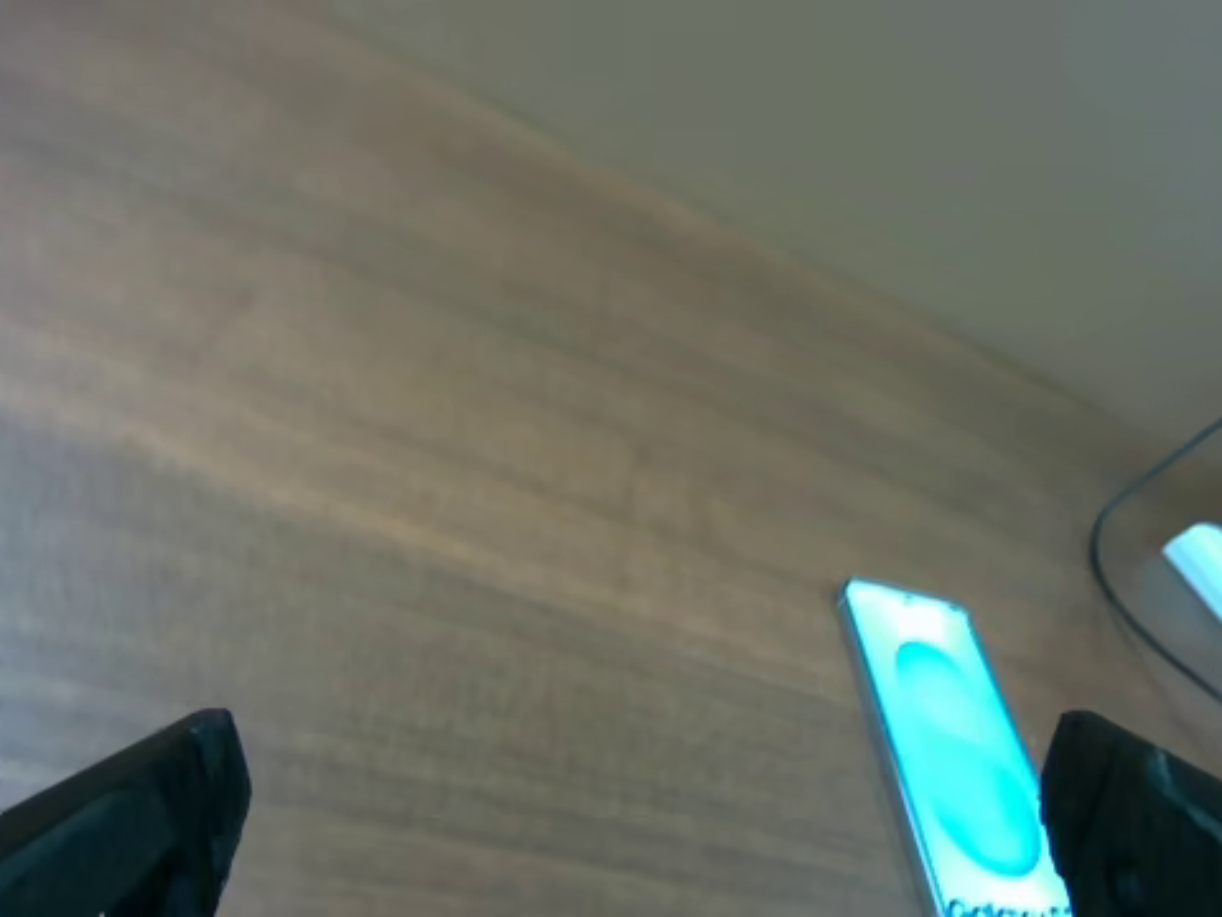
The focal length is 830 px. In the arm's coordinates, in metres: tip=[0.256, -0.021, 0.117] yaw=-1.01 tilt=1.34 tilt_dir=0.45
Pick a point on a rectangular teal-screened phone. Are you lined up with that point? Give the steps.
Rectangular teal-screened phone: at (963, 773)
Spot straight below the gripper: below the picture
Gap right in the picture ≈ 0.192 m
Gap up in the picture ≈ 0.106 m
Picture right, in the arm's axes = (cos(yaw), sin(yaw)) = (cos(-1.01), sin(-1.01)) = (0.532, -0.847)
Picture up, in the arm's axes = (-sin(yaw), cos(yaw)) = (0.847, 0.532)
Move = gap right · picture right + gap up · picture up = 0.192 · (0.532, -0.847) + 0.106 · (0.847, 0.532) = (0.192, -0.106) m
Target = tip + move = (0.256, -0.021) + (0.192, -0.106) = (0.448, -0.127) m
Distance to move = √(0.192² + (-0.106)²) = 0.219 m
Lined up (within 0.02 m)? 0.219 ≥ 0.02, so no
